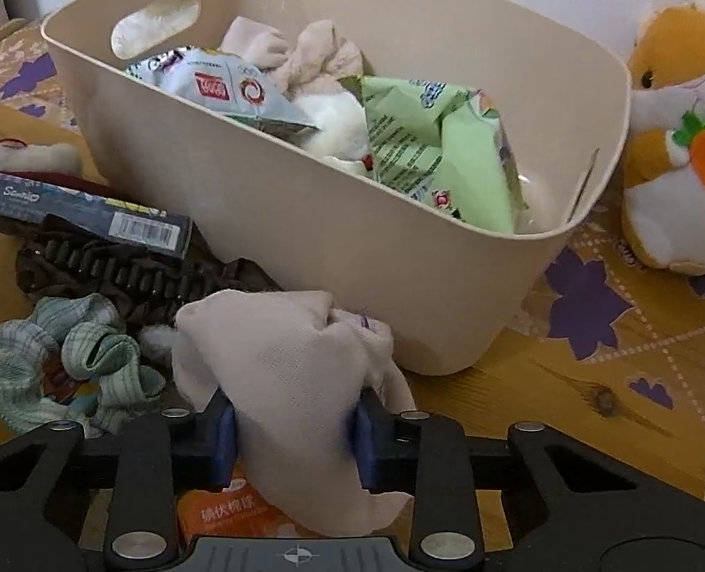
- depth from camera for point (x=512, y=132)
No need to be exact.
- 0.33 m
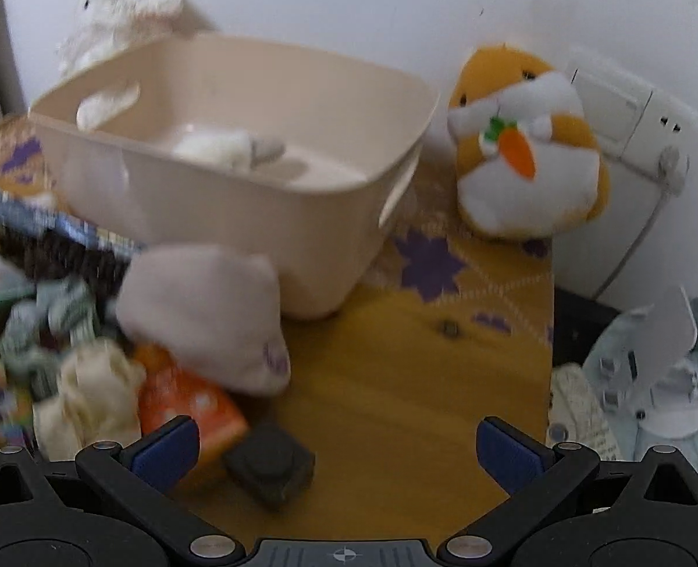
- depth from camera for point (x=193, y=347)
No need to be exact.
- 0.20 m
